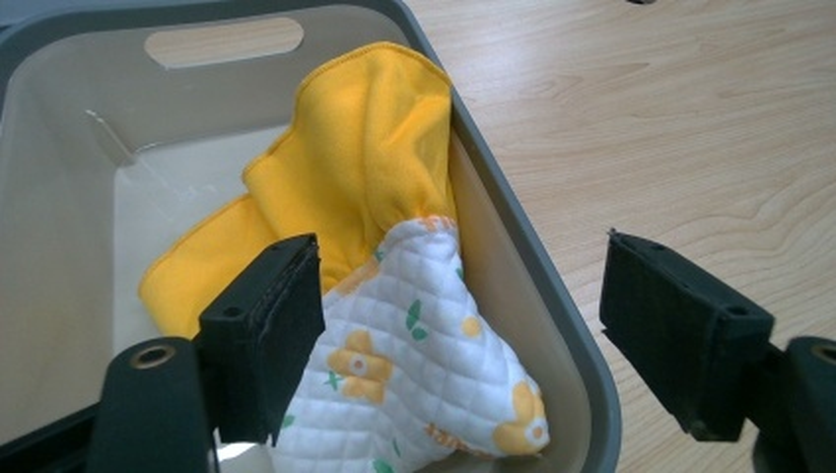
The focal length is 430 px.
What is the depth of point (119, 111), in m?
0.243
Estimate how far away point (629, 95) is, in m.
0.346
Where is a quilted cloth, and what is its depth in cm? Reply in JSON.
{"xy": [417, 391], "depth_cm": 15.3}
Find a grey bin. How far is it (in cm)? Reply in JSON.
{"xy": [105, 113], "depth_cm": 23.9}
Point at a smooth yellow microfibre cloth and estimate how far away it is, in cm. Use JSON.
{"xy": [346, 178], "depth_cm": 17.0}
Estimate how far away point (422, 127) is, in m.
0.169
